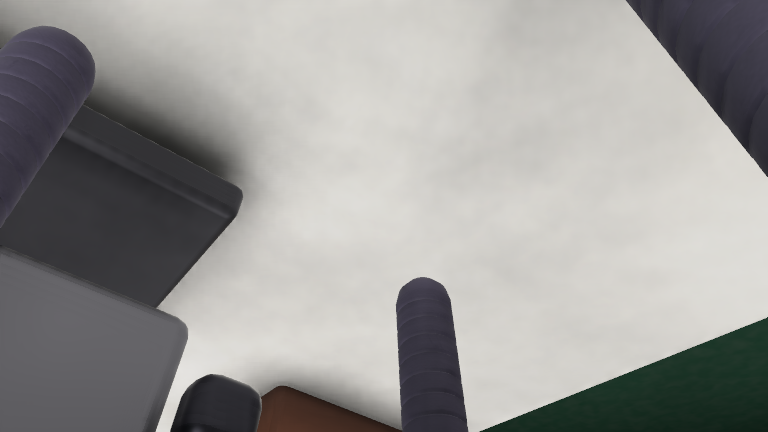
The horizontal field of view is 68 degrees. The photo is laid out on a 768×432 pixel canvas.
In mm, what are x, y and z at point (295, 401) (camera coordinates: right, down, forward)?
(-53, 112, 346)

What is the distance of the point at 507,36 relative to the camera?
0.171 meters

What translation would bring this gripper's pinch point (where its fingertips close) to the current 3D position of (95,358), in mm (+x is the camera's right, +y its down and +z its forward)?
(-70, 63, 12)

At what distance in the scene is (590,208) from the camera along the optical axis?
0.724 feet

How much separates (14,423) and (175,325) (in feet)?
0.153

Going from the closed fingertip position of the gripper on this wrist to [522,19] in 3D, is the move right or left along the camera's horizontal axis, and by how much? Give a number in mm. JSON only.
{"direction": "right", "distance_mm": 46}

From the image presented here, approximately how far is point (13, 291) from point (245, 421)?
6.8 cm

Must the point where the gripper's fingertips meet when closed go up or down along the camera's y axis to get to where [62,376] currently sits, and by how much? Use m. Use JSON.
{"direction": "down", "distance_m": 0.065}

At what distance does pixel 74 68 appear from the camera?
0.114 m

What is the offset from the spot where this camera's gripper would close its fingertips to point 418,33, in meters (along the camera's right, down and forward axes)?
(0.016, -0.030, 0.034)

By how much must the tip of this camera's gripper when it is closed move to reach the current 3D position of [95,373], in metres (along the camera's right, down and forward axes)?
(-0.070, 0.066, 0.010)

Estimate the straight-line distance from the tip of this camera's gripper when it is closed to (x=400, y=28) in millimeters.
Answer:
47

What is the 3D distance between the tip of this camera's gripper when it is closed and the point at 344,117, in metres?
0.060

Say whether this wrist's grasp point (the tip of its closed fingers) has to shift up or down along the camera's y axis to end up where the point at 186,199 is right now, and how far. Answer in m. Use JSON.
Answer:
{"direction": "down", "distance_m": 0.020}

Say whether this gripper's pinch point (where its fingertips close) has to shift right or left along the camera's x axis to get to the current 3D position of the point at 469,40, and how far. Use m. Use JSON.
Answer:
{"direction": "right", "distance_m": 0.031}

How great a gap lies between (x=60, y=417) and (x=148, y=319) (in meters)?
0.034

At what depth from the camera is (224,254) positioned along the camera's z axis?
0.851 ft

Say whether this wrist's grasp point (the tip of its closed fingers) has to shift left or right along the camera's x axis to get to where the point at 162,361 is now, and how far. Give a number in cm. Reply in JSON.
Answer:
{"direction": "left", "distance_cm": 5.7}

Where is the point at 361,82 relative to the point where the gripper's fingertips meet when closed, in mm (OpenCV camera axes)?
(-2, -18, 48)

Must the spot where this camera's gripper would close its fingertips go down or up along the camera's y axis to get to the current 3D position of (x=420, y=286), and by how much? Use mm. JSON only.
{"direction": "down", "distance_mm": 46}
